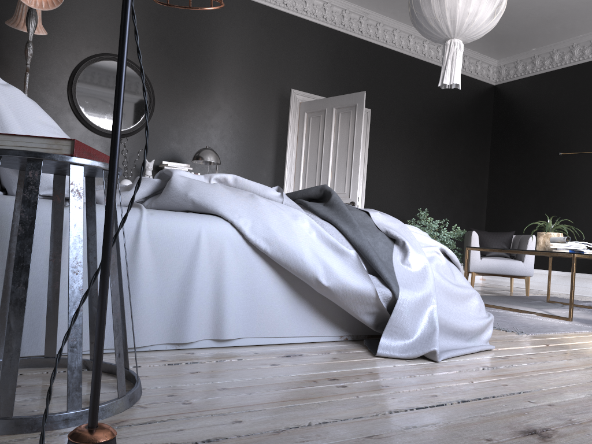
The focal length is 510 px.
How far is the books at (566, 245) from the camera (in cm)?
462.3
